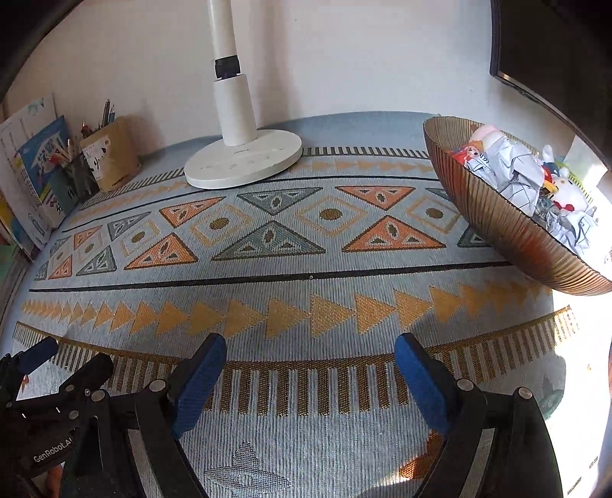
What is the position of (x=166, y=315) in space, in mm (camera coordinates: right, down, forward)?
(-101, 30, 144)

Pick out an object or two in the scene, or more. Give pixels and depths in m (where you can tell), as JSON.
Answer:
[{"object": "dark monitor", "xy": [555, 50]}, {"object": "ribbed amber bowl", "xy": [509, 230], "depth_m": 0.104}, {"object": "patterned mat", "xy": [306, 268], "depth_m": 0.163}]

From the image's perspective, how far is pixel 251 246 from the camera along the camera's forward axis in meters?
0.179

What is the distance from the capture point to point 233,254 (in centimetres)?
17.5

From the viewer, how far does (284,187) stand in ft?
0.754

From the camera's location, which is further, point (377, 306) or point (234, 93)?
point (234, 93)

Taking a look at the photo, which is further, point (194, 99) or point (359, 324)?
point (194, 99)

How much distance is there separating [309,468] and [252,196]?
22.7cm

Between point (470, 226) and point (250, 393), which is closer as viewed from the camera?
point (250, 393)

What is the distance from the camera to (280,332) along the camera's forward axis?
0.135 meters

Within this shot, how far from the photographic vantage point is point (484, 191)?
0.107 m

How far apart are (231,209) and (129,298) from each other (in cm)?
12.6

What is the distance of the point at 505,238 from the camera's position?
0.112 metres

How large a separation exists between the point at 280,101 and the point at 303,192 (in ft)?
0.693

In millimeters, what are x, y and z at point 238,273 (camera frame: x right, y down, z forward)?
(-50, 1, 163)

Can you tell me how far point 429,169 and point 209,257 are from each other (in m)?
0.271

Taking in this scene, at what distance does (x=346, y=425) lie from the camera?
0.327 feet

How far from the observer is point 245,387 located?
0.375 feet
